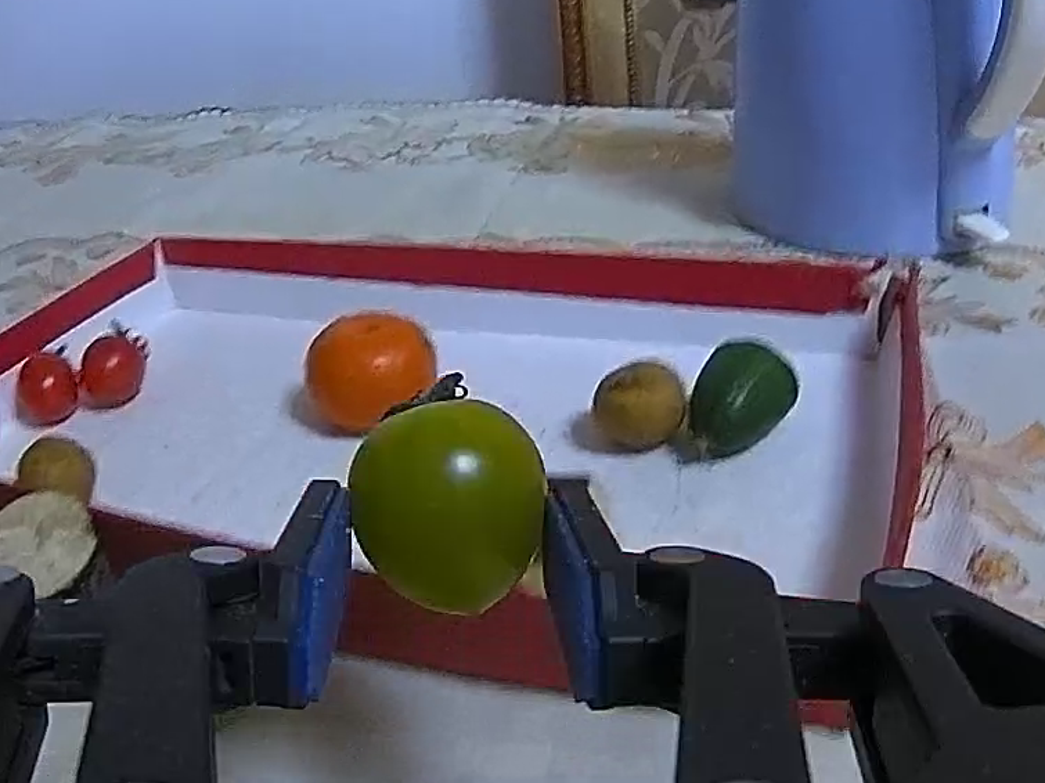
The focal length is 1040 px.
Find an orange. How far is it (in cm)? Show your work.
Location: (370, 370)
Endpoints: (306, 406), (421, 326)
Apparent size = sqrt((421 - 306)^2 + (406 - 326)^2) = 140 px
Physical size ≈ 4.7 cm
Depth = focal length * physical size / apparent size = 1040 * 4.7 / 140 = 34.9 cm
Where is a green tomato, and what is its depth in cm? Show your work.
Location: (449, 504)
Endpoints: (378, 428), (525, 576)
Apparent size = sqrt((525 - 378)^2 + (576 - 428)^2) = 209 px
Physical size ≈ 2.9 cm
Depth = focal length * physical size / apparent size = 1040 * 2.9 / 209 = 14.4 cm
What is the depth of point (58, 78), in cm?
117.0
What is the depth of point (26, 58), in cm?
116.6
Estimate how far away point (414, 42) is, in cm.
111.4
